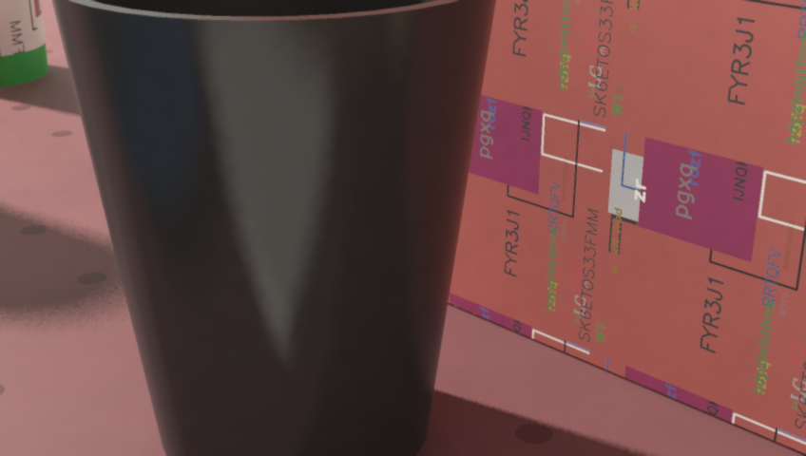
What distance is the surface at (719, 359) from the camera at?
Roughly 274 mm.
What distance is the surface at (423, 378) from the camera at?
Roughly 253 mm.
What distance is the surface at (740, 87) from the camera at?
Roughly 251 mm.
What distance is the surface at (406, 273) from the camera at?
Roughly 231 mm.
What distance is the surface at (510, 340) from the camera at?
Roughly 317 mm.
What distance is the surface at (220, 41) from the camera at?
Roughly 197 mm.
